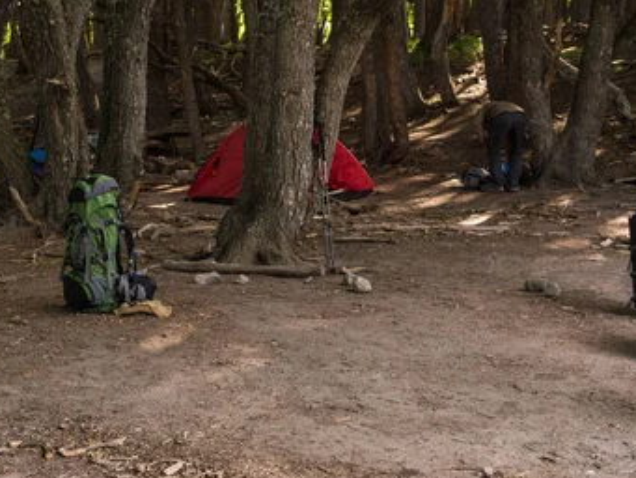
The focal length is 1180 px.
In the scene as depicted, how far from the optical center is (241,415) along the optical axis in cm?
624

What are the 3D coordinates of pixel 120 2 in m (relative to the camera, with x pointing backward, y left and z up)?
(-12.11, 2.02, 2.41)

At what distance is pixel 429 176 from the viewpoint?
17.2 m

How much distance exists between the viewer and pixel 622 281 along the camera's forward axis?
1007 centimetres

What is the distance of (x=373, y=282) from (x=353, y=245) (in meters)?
1.78

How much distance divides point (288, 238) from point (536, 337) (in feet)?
9.38

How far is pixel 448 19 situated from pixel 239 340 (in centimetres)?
1253

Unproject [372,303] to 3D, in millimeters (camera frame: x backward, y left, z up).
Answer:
(-9174, -421, -499)

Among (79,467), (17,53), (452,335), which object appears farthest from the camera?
(17,53)

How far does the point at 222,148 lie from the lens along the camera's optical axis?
15.2 meters

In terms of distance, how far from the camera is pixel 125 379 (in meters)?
6.87

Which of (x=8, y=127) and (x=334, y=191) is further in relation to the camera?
(x=334, y=191)

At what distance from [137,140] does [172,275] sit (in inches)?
112

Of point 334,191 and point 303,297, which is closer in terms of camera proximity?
point 303,297

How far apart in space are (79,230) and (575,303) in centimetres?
391

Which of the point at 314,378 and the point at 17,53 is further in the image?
the point at 17,53

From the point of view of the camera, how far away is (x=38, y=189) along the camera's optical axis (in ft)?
41.5

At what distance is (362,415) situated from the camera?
625 centimetres

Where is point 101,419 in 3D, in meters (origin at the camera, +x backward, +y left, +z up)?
(-6.14, 1.10, -0.92)

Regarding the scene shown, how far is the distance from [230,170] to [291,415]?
29.4 feet

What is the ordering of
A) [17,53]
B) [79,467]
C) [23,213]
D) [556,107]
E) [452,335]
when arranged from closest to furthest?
[79,467] < [452,335] < [23,213] < [556,107] < [17,53]

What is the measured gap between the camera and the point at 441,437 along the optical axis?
586 cm

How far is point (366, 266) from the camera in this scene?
35.1 feet
